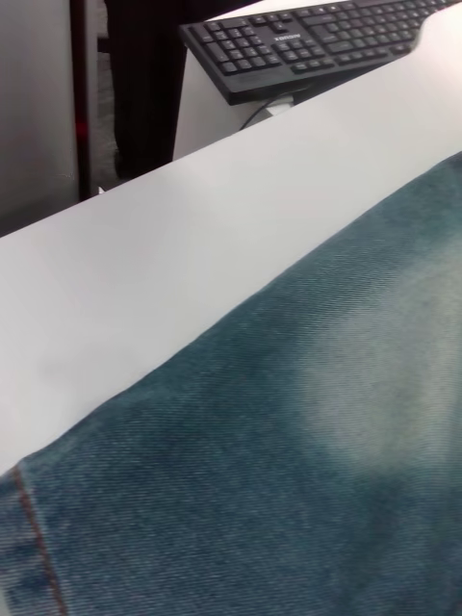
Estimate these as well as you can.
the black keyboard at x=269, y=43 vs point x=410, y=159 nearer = point x=410, y=159
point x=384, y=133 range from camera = 0.34 meters
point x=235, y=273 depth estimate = 0.27 meters
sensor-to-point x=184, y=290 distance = 0.26 meters
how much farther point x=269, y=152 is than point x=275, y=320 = 0.07 meters
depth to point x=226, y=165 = 0.31 meters
